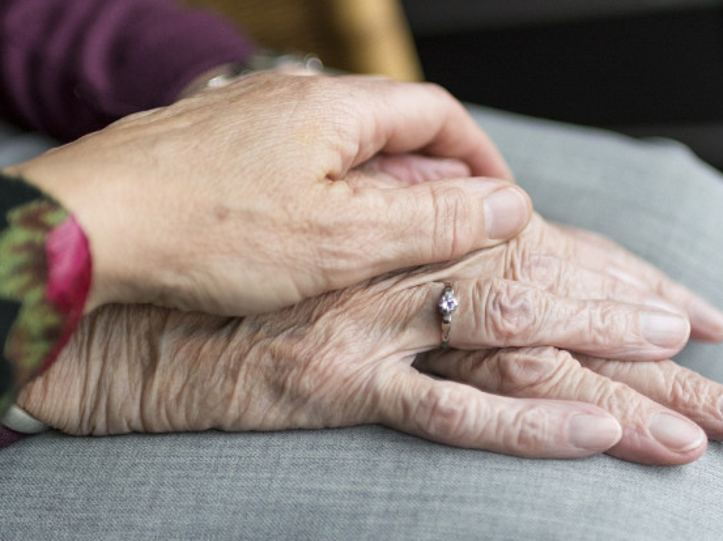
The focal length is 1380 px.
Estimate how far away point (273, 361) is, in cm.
36.8
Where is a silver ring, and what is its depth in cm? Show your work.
Pixel: (446, 311)
Endpoints: (443, 348), (449, 281)
Size in pixels = √((449 − 443)² + (348 − 281)²) = 67 px
Actual size ≈ 1.8 cm
Depth = focal length × actual size / size in pixels = 1380 × 1.8 / 67 = 37.1 cm
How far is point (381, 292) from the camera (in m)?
0.379
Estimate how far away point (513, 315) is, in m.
0.371
